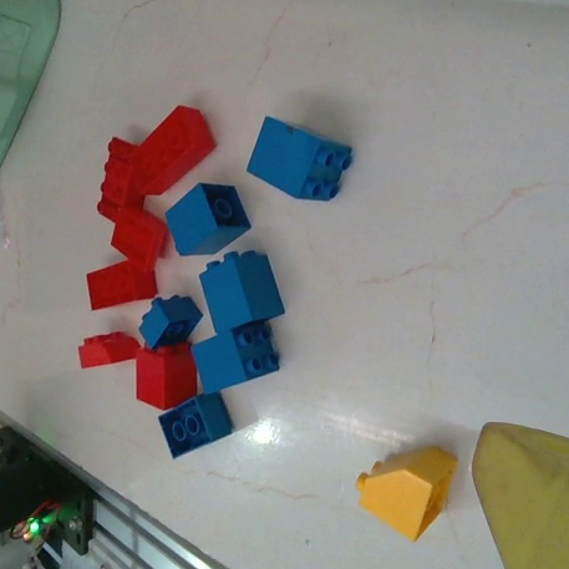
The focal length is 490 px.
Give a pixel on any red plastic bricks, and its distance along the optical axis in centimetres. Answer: (141,239), 35.6 centimeters
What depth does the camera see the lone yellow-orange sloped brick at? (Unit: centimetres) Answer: 21.6
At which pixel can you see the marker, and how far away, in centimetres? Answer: Not visible
